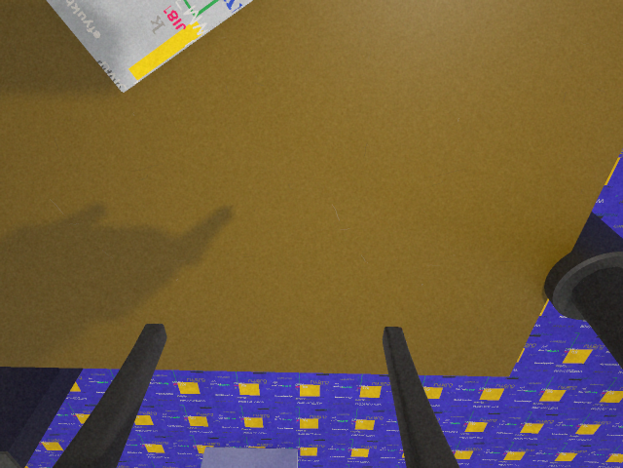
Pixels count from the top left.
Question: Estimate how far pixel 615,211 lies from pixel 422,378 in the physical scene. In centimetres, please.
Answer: 88.7 cm

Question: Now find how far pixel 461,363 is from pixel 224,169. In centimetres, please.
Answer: 36.6 cm

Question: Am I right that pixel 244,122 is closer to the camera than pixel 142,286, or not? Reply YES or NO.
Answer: YES

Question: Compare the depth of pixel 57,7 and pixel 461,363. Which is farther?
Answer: Pixel 461,363

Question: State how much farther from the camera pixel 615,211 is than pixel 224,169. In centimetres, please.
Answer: 75.4 cm

